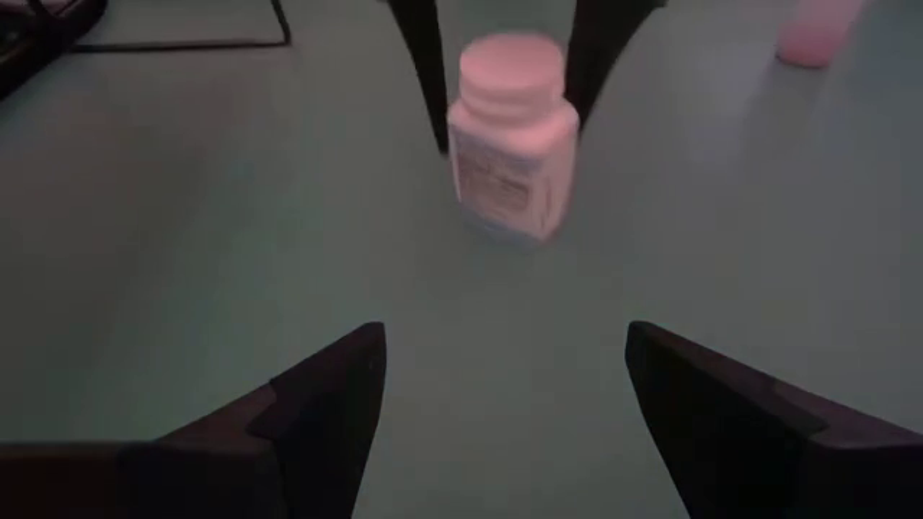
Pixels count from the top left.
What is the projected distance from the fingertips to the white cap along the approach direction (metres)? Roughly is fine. 0.08
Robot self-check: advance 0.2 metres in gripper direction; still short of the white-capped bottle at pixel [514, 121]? no
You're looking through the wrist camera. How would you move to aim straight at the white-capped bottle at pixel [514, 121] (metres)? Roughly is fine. right 0.01; up 0.05
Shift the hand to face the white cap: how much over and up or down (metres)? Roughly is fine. right 0.01; up 0.06
